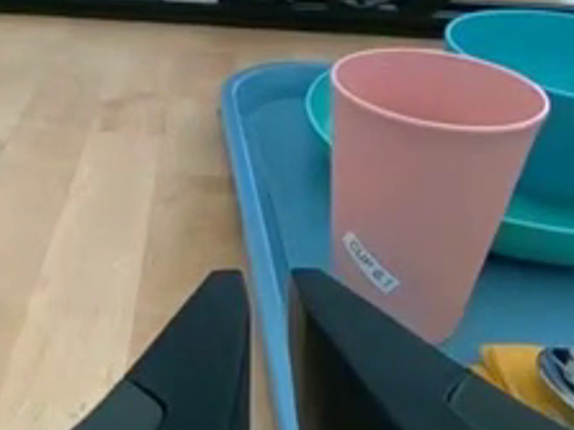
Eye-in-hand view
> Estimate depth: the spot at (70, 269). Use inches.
It's about 15.1 inches away.
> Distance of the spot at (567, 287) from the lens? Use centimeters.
41.3 centimeters.
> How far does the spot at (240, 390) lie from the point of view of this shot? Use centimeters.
The spot at (240, 390) sits about 7.5 centimeters away.
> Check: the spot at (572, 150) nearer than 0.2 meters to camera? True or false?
false
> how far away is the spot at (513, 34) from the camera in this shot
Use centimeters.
Approximately 52.8 centimeters.
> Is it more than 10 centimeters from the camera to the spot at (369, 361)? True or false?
false
